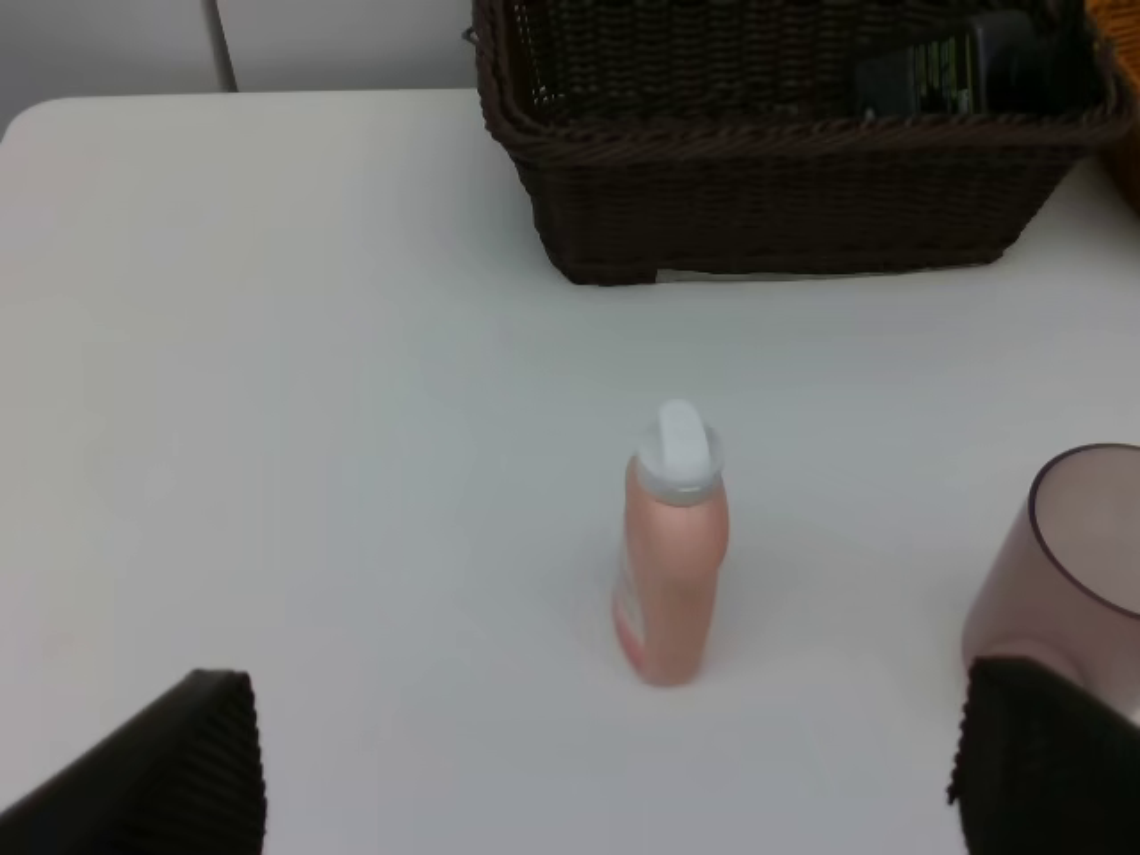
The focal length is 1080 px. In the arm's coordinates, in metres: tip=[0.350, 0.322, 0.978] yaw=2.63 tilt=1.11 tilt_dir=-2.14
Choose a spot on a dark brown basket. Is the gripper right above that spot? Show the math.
Dark brown basket: pixel (683, 134)
Spot straight below the gripper: below the image
Offset right in the image ≈ 0.057 m
Offset up in the image ≈ 0.329 m
Image right, in the arm's axes = (cos(yaw), sin(yaw)) = (cos(2.63), sin(2.63)) = (-0.872, 0.490)
Image up, in the arm's axes = (-sin(yaw), cos(yaw)) = (-0.490, -0.872)
Move = offset right × image right + offset up × image up = 0.057 × (-0.872, 0.490) + 0.329 × (-0.490, -0.872) = (-0.211, -0.259) m
New position = tip + move = (0.350, 0.322) + (-0.211, -0.259) = (0.139, 0.063) m
Length of the move = √((-0.211)² + (-0.259)²) = 0.334 m
Lined up (within 0.02 m)? 0.334 ≥ 0.02, so no
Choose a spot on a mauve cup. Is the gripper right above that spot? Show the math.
Mauve cup: pixel (1058, 597)
Spot straight below the gripper: below the image
Offset right in the image ≈ 0.160 m
Offset up in the image ≈ 0.119 m
Image right, in the arm's axes = (cos(yaw), sin(yaw)) = (cos(2.63), sin(2.63)) = (-0.872, 0.490)
Image up, in the arm's axes = (-sin(yaw), cos(yaw)) = (-0.490, -0.872)
Move = offset right × image right + offset up × image up = 0.160 × (-0.872, 0.490) + 0.119 × (-0.490, -0.872) = (-0.198, -0.025) m
New position = tip + move = (0.350, 0.322) + (-0.198, -0.025) = (0.152, 0.297) m
Length of the move = √((-0.198)² + (-0.025)²) = 0.200 m
Lined up (within 0.02 m)? 0.200 ≥ 0.02, so no
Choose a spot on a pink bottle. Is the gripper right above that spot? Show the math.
Pink bottle: pixel (674, 551)
Spot straight below the gripper: below the image
Offset right in the image ≈ 0.045 m
Offset up in the image ≈ 0.135 m
Image right, in the arm's axes = (cos(yaw), sin(yaw)) = (cos(2.63), sin(2.63)) = (-0.872, 0.490)
Image up, in the arm's axes = (-sin(yaw), cos(yaw)) = (-0.490, -0.872)
Move = offset right × image right + offset up × image up = 0.045 × (-0.872, 0.490) + 0.135 × (-0.490, -0.872) = (-0.105, -0.096) m
New position = tip + move = (0.350, 0.322) + (-0.105, -0.096) = (0.245, 0.226) m
Length of the move = √((-0.105)² + (-0.096)²) = 0.142 m
Lined up (within 0.02 m)? 0.142 ≥ 0.02, so no
